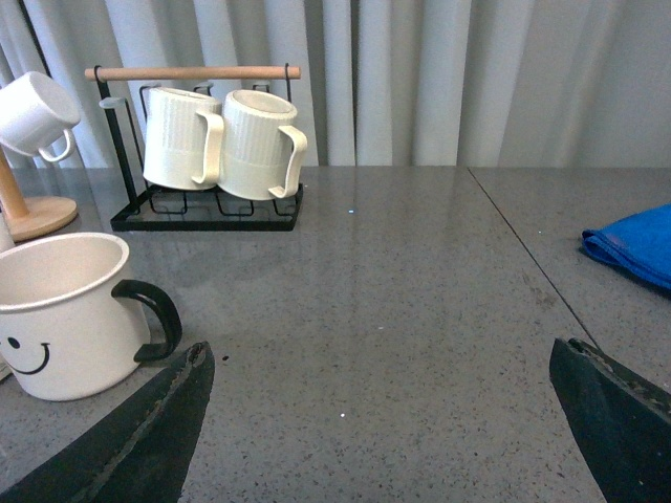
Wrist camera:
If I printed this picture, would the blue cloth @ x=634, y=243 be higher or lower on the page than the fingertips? higher
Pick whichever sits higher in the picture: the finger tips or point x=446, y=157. point x=446, y=157
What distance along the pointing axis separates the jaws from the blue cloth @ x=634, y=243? about 281 mm
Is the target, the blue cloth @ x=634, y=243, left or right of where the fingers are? right
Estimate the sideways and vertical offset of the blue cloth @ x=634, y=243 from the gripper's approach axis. right: 282 mm, then down: 121 mm
